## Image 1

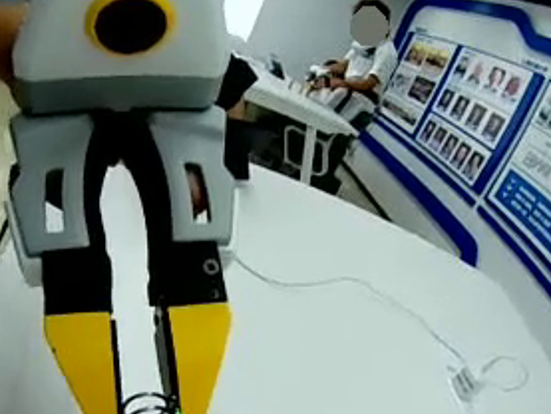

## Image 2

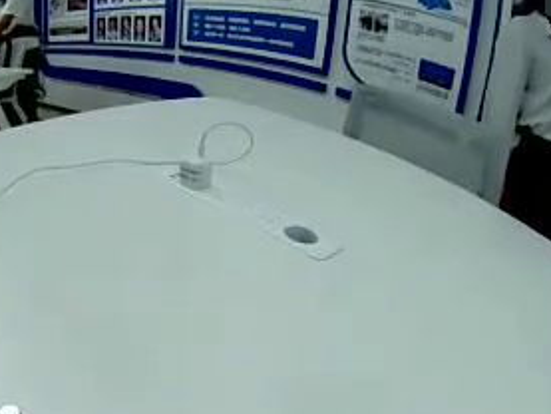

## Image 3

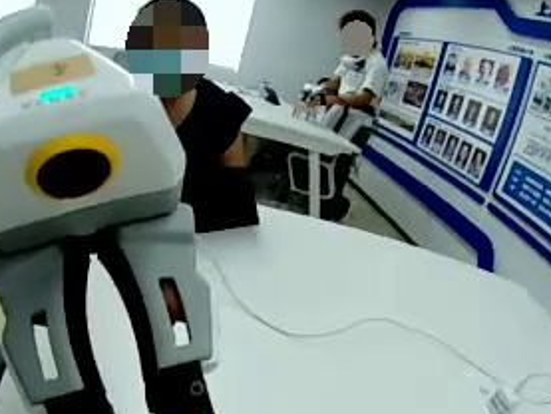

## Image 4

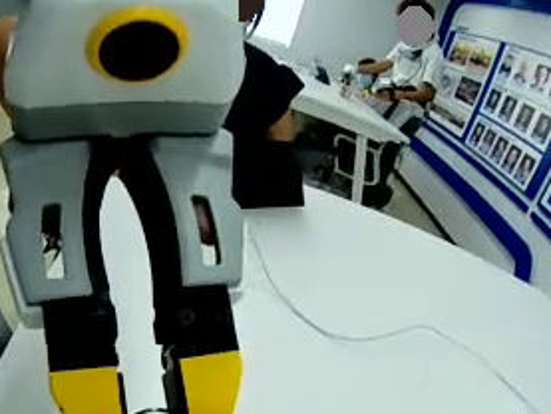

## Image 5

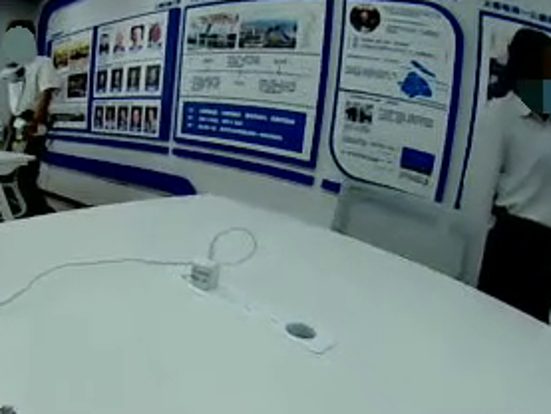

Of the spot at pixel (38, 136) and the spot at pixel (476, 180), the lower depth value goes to the spot at pixel (476, 180).
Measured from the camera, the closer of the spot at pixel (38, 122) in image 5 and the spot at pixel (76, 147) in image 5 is the spot at pixel (38, 122) in image 5.
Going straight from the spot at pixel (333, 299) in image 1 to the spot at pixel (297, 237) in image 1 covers 0.5 feet.
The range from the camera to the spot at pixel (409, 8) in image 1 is 14.6 feet.
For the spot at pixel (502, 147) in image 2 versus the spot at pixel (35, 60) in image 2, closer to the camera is the spot at pixel (502, 147) in image 2.
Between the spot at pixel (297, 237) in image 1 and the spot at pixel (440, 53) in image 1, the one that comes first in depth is the spot at pixel (297, 237) in image 1.
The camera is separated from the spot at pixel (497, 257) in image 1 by 8.3 feet.
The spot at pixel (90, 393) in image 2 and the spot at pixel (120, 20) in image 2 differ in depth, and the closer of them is the spot at pixel (90, 393) in image 2.
